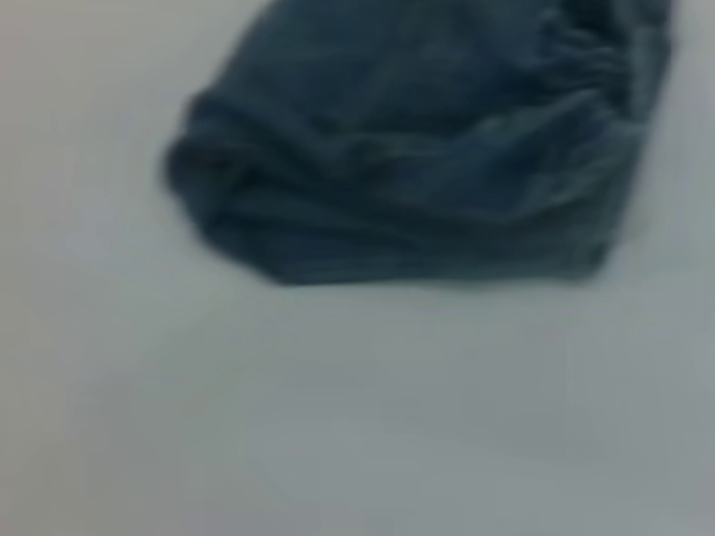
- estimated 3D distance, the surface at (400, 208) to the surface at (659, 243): 141 mm
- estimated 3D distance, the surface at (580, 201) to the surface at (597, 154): 37 mm
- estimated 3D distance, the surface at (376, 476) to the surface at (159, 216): 219 mm
